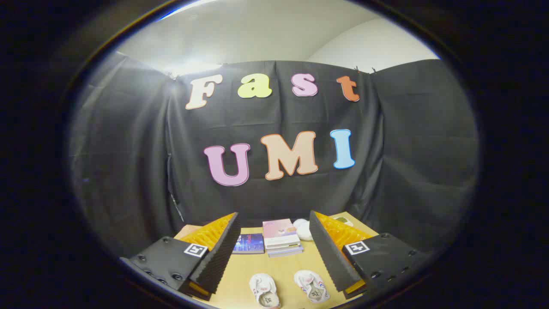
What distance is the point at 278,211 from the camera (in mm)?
897

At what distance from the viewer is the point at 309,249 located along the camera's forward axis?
528mm

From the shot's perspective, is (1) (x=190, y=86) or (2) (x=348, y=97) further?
(2) (x=348, y=97)

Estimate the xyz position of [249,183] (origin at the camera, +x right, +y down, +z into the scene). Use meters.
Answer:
(-0.176, 0.173, 0.870)

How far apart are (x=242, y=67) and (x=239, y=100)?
358mm

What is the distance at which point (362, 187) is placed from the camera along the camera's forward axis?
92.6 cm

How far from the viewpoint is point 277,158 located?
0.88 m

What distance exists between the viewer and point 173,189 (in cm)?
78.2

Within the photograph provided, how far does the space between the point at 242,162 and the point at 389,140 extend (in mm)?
1144

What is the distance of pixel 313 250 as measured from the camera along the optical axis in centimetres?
51.8

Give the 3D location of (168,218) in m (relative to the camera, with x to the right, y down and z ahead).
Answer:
(-0.764, 0.470, 0.676)

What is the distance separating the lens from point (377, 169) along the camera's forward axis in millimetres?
922

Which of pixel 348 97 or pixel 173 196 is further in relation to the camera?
pixel 348 97

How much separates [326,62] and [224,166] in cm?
178.1

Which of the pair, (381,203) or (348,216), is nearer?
(348,216)

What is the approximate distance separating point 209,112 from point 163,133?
0.40 meters

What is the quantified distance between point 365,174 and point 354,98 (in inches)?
28.31

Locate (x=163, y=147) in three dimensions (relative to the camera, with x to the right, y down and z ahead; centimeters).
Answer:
(-81.1, -9.6, 75.3)

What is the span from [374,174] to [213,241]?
1.18m

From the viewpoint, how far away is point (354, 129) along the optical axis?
937 millimetres

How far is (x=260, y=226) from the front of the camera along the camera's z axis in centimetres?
89.2
